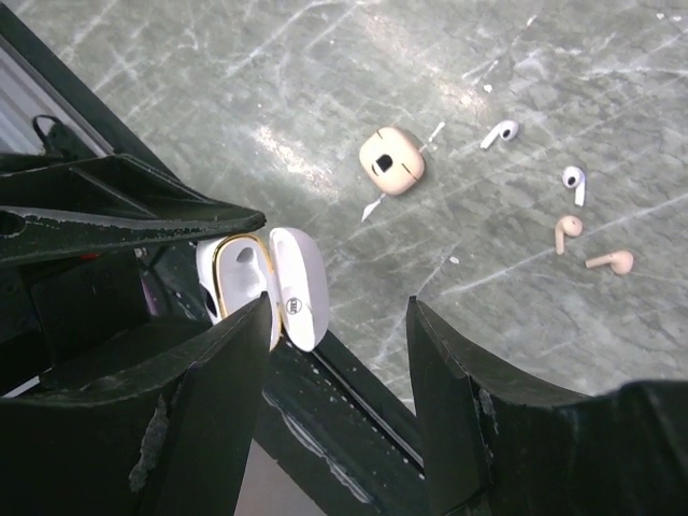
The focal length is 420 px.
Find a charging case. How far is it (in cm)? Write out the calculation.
Location: (238, 269)
Endpoints: (206, 305), (326, 283)
Apparent size = sqrt((326 - 206)^2 + (305 - 283)^2) = 122 px
True size: about 4.7 cm
Distance = focal length * true size / apparent size = 420 * 4.7 / 122 = 16.2 cm
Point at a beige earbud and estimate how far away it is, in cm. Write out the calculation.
Location: (570, 226)
Endpoints: (555, 243), (577, 218)
Apparent size = sqrt((577 - 555)^2 + (243 - 218)^2) = 33 px
True size: about 2.6 cm
Distance = focal length * true size / apparent size = 420 * 2.6 / 33 = 33.1 cm
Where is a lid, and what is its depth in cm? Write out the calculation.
Location: (295, 253)
Endpoints: (292, 228), (312, 348)
Apparent size = sqrt((312 - 292)^2 + (348 - 228)^2) = 122 px
True size: about 4.9 cm
Distance = focal length * true size / apparent size = 420 * 4.9 / 122 = 16.9 cm
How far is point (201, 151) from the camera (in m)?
0.43
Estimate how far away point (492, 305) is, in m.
0.36
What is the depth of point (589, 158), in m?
0.32
